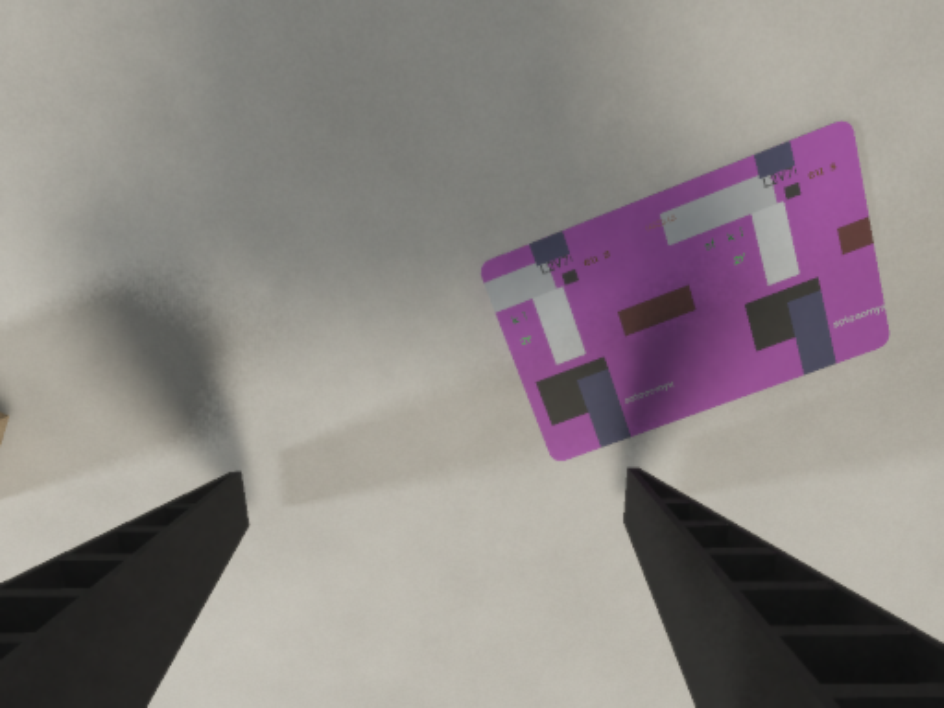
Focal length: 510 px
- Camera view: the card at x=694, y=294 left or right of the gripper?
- I'm going with right.
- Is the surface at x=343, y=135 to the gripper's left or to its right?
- Left, that's it.
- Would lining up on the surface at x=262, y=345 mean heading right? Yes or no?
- No.
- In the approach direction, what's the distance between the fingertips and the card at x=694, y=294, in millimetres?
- The card at x=694, y=294 is 6 mm ahead.
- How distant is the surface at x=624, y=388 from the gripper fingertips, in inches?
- I'd put it at 2.1 in.
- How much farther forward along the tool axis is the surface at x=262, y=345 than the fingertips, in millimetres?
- Roughly 5 mm.
